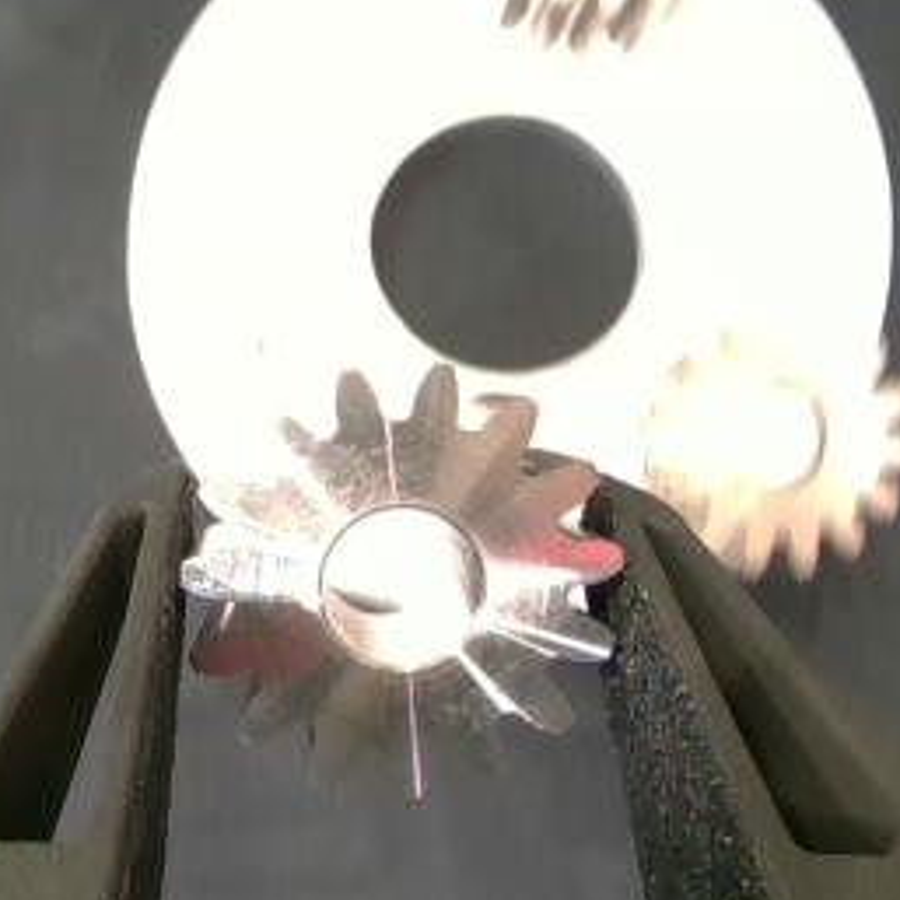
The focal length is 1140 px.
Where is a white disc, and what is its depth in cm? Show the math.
Pixel: (348, 54)
Edges: (135, 191), (887, 203)
Size in pixels = √((887 − 135)² + (203 − 191)²) = 752 px
Actual size ≈ 13.9 cm
Distance from the camera = focal length × actual size ÷ size in pixels = 1140 × 13.9 ÷ 752 = 21.1 cm
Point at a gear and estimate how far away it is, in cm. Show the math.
Pixel: (775, 432)
Edges: (771, 553), (790, 354)
Size in pixels = √((790 − 771)² + (553 − 354)²) = 200 px
Actual size ≈ 3.2 cm
Distance from the camera = focal length × actual size ÷ size in pixels = 1140 × 3.2 ÷ 200 = 18.2 cm
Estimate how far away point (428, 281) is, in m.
0.215
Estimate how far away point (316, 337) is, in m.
0.211
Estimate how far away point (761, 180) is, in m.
0.209
